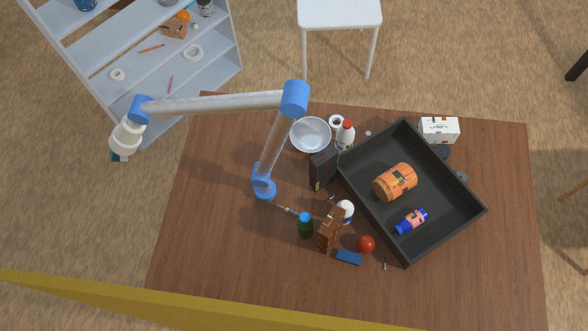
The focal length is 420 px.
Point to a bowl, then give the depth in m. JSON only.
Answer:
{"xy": [310, 134], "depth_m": 1.465}

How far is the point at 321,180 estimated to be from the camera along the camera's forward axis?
1.315 meters

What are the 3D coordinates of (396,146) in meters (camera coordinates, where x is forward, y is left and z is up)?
(1.435, -0.354, 0.067)

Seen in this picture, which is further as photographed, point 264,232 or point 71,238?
point 71,238

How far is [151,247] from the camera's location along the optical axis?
2.138m

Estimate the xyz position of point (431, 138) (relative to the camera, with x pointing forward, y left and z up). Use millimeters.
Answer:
(1407, -464, 90)

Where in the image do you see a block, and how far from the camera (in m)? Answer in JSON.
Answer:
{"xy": [348, 257], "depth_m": 1.263}

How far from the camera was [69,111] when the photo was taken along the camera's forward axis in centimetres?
252.1

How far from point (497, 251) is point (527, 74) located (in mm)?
1690

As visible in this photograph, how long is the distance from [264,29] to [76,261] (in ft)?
5.805

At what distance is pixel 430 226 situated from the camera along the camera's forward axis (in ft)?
4.296

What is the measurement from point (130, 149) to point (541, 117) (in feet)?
7.358

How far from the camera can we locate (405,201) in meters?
1.348

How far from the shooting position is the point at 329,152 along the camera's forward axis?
1.212m

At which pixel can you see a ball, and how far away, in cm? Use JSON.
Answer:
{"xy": [365, 243], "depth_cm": 123.9}

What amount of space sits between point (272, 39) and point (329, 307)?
195.2 cm

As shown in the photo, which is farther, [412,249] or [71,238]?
[71,238]

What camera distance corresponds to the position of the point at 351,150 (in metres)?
1.354

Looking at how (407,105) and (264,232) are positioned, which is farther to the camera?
(407,105)

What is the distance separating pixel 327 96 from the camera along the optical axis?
2.501 meters
